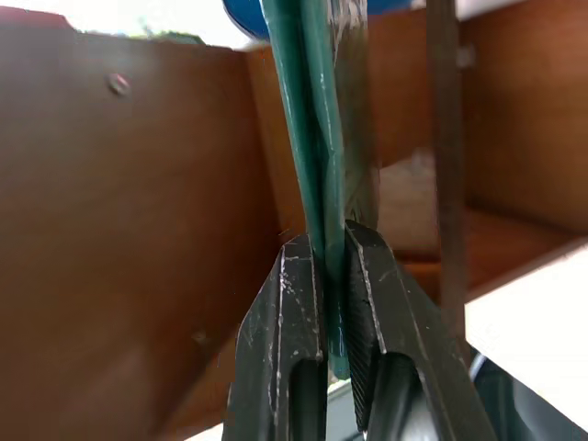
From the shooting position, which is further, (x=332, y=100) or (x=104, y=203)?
(x=104, y=203)

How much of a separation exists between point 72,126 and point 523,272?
9.84 inches

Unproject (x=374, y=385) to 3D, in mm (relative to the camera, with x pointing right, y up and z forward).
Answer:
(14, -29, 64)

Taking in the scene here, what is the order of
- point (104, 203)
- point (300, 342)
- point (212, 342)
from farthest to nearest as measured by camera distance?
point (212, 342) > point (104, 203) > point (300, 342)

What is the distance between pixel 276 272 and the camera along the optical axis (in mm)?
73

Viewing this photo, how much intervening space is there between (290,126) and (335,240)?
0.03 metres

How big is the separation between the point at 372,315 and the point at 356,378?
0.64 inches

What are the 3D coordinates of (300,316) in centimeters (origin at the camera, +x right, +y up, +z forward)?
(0.1, -1.7, 6.3)

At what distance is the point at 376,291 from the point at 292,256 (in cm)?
1.9

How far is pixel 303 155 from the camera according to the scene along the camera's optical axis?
2.78 inches

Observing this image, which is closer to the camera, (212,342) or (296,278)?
(296,278)

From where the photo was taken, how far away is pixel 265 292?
0.230 ft

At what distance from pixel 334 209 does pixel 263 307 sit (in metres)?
0.02

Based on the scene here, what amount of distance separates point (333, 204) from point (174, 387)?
15.1 cm

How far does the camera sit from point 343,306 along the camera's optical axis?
0.259 feet

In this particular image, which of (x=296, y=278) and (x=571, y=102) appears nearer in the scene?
(x=296, y=278)

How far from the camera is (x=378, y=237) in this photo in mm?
80

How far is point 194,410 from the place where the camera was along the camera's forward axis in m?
0.18

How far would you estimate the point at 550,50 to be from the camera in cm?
23.5

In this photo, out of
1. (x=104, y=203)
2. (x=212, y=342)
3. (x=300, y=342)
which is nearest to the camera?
(x=300, y=342)

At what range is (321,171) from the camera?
7.2 cm

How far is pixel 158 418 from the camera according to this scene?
0.17 m

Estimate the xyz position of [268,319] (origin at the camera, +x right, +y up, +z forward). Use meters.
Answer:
(-0.004, -0.017, 0.064)
